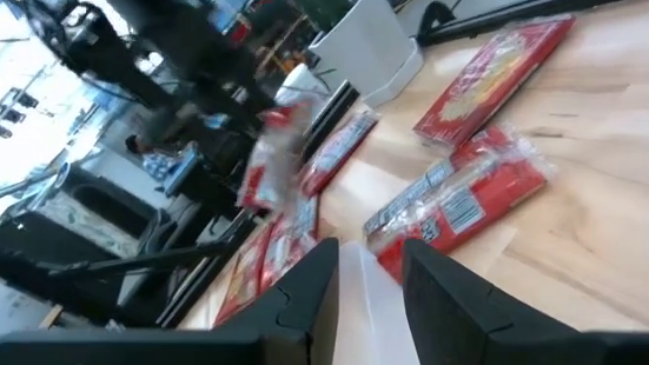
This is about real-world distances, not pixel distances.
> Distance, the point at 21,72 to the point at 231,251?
Roughly 164.6 inches
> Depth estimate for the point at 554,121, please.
Roughly 11.9 inches
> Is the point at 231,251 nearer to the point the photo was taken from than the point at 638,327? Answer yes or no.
No
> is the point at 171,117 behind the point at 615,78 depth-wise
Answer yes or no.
Yes
